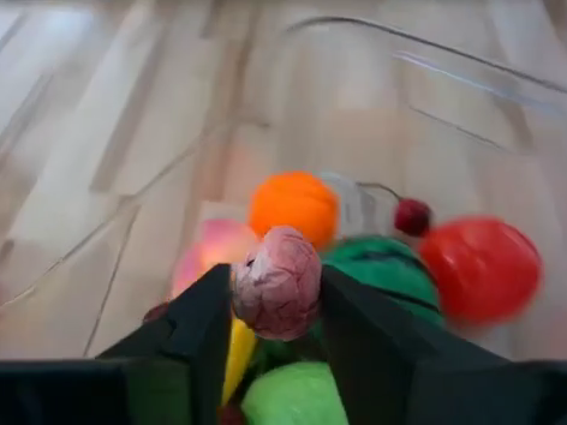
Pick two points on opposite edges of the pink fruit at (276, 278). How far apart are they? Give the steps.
Physical span ≈ 2.8 cm
Opposite edges: (276, 227), (276, 339)
Span in the image = 339 - 227 = 112 px
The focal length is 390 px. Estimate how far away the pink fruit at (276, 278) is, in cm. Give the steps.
Distance from the camera = focal length * physical span / span in the image = 390 * 2.8 / 112 = 9.8 cm
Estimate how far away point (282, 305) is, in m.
0.091
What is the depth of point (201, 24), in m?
0.392
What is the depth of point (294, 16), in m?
0.384
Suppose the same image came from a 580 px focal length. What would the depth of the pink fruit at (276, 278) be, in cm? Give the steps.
Distance from the camera = focal length * physical span / span in the image = 580 * 2.8 / 112 = 14.5 cm
